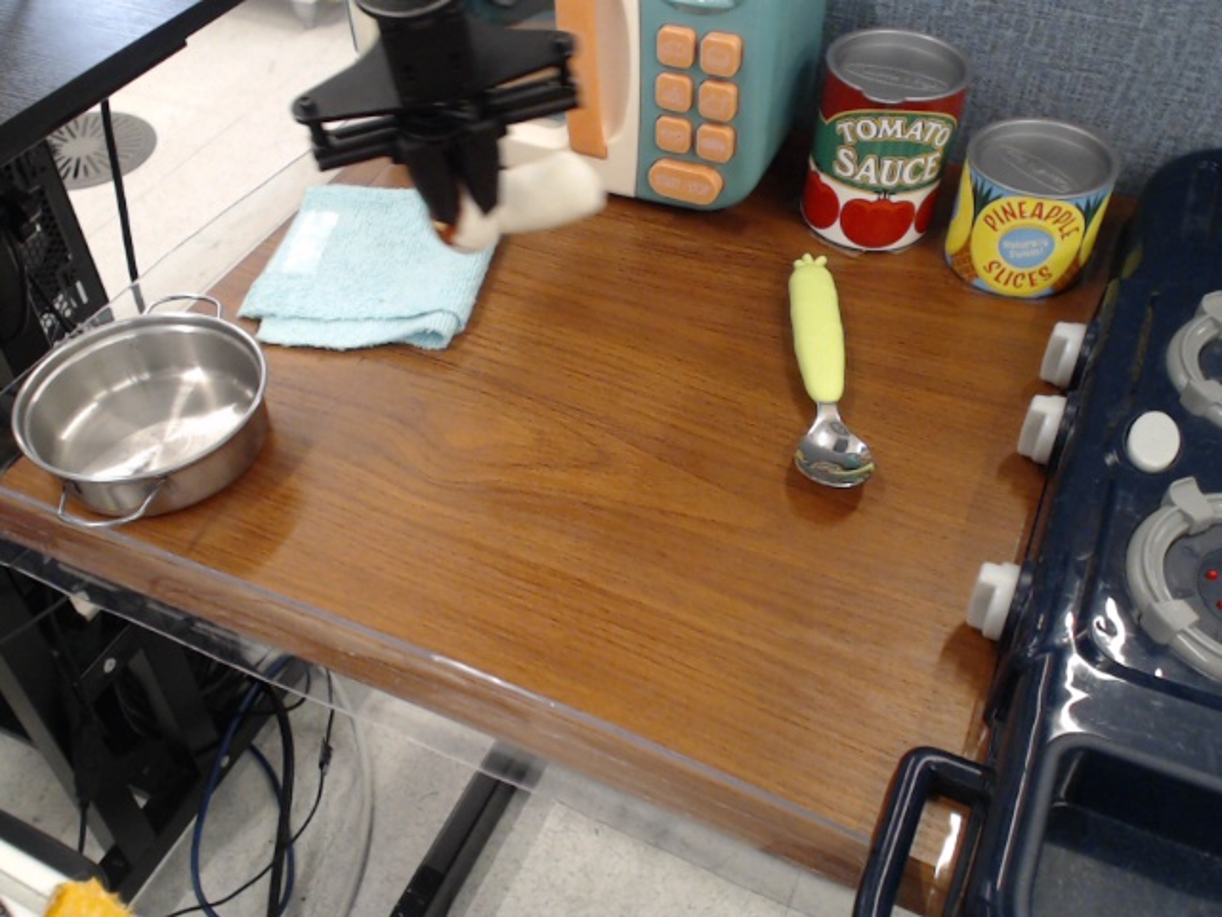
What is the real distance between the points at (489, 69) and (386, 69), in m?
0.037
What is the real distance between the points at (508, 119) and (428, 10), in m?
0.073
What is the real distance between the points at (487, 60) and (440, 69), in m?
0.025
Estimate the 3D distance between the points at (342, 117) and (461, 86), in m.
0.043
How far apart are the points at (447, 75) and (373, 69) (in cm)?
3.4
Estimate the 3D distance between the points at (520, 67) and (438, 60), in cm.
3.3
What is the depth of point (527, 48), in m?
0.413
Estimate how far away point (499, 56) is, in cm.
41.3
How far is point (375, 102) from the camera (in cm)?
40.6
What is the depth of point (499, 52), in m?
0.413
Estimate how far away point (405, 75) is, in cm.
39.3
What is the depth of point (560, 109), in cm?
43.3
